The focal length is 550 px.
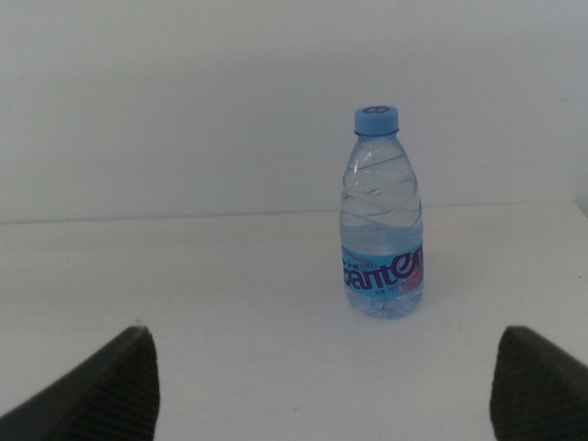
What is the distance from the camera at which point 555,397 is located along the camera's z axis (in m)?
0.092

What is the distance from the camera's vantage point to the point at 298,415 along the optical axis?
1.167ft

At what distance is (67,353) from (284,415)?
194 millimetres

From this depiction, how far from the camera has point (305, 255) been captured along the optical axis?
0.557 metres

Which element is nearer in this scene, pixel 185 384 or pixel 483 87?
pixel 185 384

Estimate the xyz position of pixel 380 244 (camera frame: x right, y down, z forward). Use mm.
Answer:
(63, 18, 406)

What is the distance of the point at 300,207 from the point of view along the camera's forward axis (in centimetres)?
66.1

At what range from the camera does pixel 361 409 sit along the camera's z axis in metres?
0.355

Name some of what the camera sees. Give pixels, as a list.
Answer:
- clear water bottle (380, 214)

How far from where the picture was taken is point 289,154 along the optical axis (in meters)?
0.632

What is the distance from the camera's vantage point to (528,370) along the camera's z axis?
101mm

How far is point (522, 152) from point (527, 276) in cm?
16.9

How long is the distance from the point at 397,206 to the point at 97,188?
43.0 cm

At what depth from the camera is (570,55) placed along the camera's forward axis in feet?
1.774

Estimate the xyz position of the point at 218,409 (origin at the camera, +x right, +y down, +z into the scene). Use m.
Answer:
(-0.050, 0.125, 0.368)

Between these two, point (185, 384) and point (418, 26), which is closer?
point (185, 384)

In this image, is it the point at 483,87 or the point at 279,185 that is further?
the point at 279,185

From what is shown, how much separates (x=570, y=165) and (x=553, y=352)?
55.2cm
